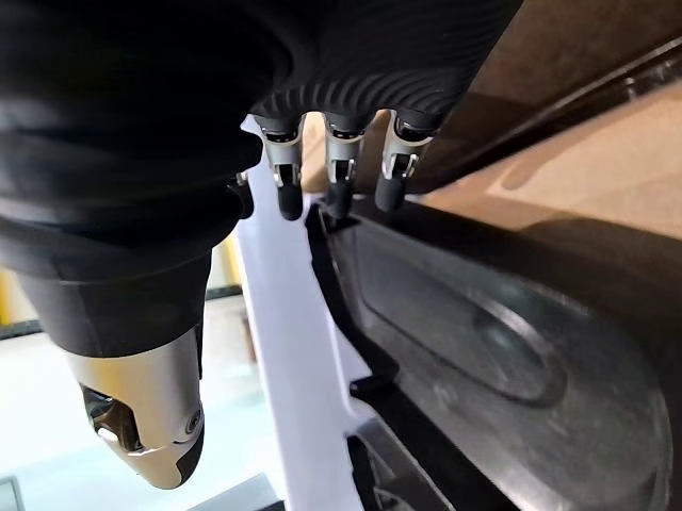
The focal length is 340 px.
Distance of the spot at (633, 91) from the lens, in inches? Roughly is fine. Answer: 5 in
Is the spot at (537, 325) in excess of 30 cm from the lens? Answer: No
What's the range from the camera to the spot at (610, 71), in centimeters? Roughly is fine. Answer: 13 cm
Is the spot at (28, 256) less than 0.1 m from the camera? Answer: Yes
